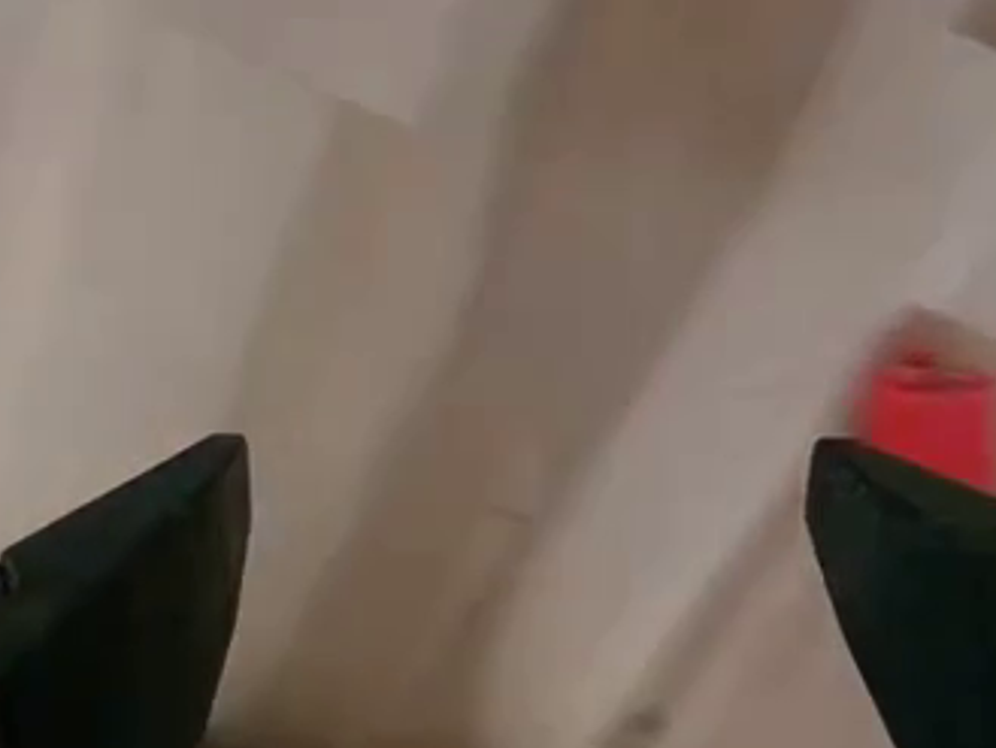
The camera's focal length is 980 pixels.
how far the red stapler at (930,419) from gripper fingers
Answer in a sentence.
Measured from the fingertips, the red stapler at (930,419) is 10.0 centimetres away.

